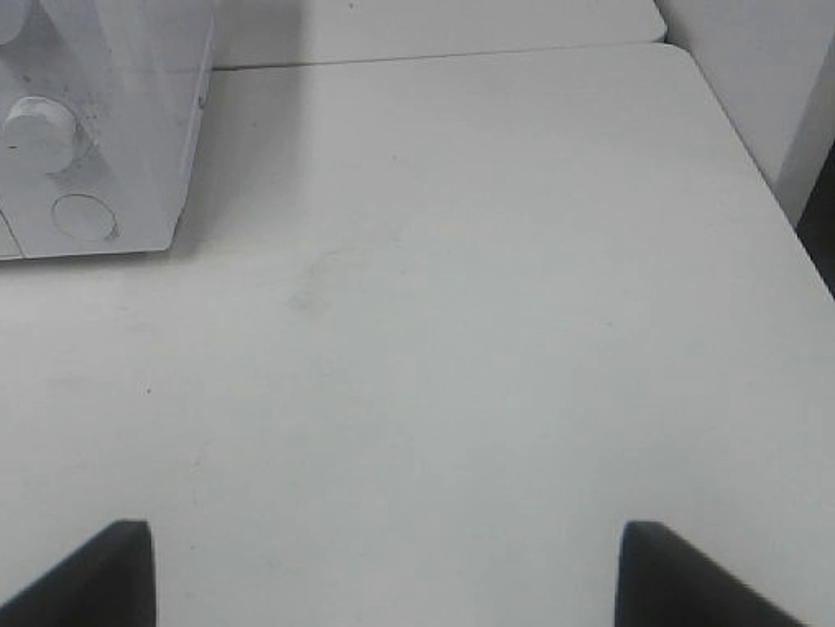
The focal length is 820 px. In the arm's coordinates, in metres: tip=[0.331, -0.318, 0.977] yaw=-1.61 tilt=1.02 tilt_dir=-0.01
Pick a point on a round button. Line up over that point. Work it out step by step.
Round button: at (43, 130)
Spot straight below the gripper: below the picture
Error right in the picture ≈ -0.180 m
Error up in the picture ≈ 0.313 m
Picture right, in the arm's axes = (cos(yaw), sin(yaw)) = (cos(-1.61), sin(-1.61)) = (-0.039, -0.999)
Picture up, in the arm's axes = (-sin(yaw), cos(yaw)) = (0.999, -0.039)
Move = error right · picture right + error up · picture up = -0.180 · (-0.039, -0.999) + 0.313 · (0.999, -0.039) = (0.320, 0.168) m
New position = tip + move = (0.331, -0.318) + (0.320, 0.168) = (0.651, -0.150) m
Distance to move = √(0.320² + 0.168²) = 0.361 m
Lined up to begin with (within 0.02 m)? 0.361 ≥ 0.02, so no
